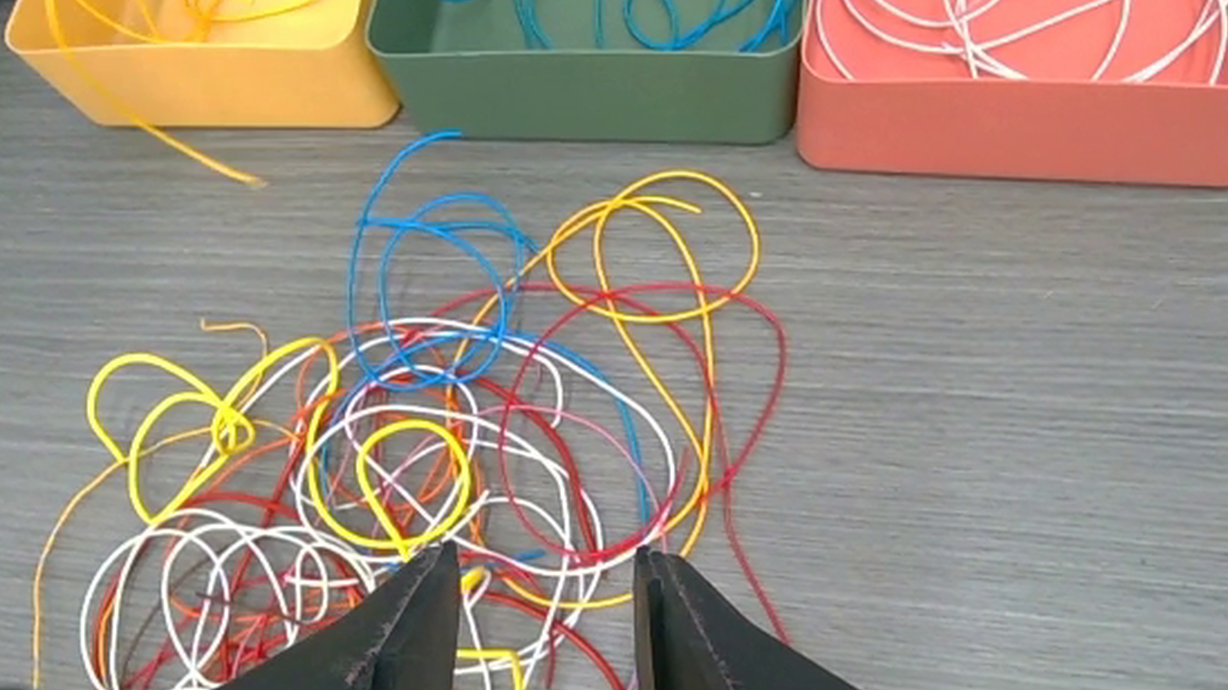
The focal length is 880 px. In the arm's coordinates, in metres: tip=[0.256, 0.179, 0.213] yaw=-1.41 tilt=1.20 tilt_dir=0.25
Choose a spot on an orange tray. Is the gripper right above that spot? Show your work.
Orange tray: pixel (910, 115)
Spot straight below the gripper: (668, 680)
Error right in the image ~ 0.104 m
Error up in the image ~ 0.204 m
Image right, in the arm's axes = (cos(yaw), sin(yaw)) = (cos(-1.41), sin(-1.41)) = (0.160, -0.987)
Image up, in the arm's axes = (-sin(yaw), cos(yaw)) = (0.987, 0.160)
Move = error right * image right + error up * image up = 0.104 * (0.160, -0.987) + 0.204 * (0.987, 0.160) = (0.218, -0.070) m
New position = tip + move = (0.256, 0.179) + (0.218, -0.070) = (0.474, 0.109) m
Distance to move = sqrt(0.218**2 + (-0.070)**2) = 0.229 m
Lined up (within 0.02 m)? 0.229 >= 0.02, so no
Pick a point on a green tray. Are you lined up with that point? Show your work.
Green tray: pixel (458, 59)
Spot straight below the gripper: (668, 680)
Error right in the image ~ -0.071 m
Error up in the image ~ 0.243 m
Image right, in the arm's axes = (cos(yaw), sin(yaw)) = (cos(-1.41), sin(-1.41)) = (0.160, -0.987)
Image up, in the arm's axes = (-sin(yaw), cos(yaw)) = (0.987, 0.160)
Move = error right * image right + error up * image up = -0.071 * (0.160, -0.987) + 0.243 * (0.987, 0.160) = (0.228, 0.109) m
New position = tip + move = (0.256, 0.179) + (0.228, 0.109) = (0.484, 0.288) m
Distance to move = sqrt(0.228**2 + 0.109**2) = 0.253 m
Lined up (within 0.02 m)? 0.253 >= 0.02, so no
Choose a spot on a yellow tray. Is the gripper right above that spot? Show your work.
Yellow tray: pixel (299, 68)
Spot straight below the gripper: (668, 680)
Error right in the image ~ -0.149 m
Error up in the image ~ 0.262 m
Image right, in the arm's axes = (cos(yaw), sin(yaw)) = (cos(-1.41), sin(-1.41)) = (0.160, -0.987)
Image up, in the arm's axes = (-sin(yaw), cos(yaw)) = (0.987, 0.160)
Move = error right * image right + error up * image up = -0.149 * (0.160, -0.987) + 0.262 * (0.987, 0.160) = (0.235, 0.189) m
New position = tip + move = (0.256, 0.179) + (0.235, 0.189) = (0.491, 0.368) m
Distance to move = sqrt(0.235**2 + 0.189**2) = 0.302 m
Lined up (within 0.02 m)? 0.302 >= 0.02, so no
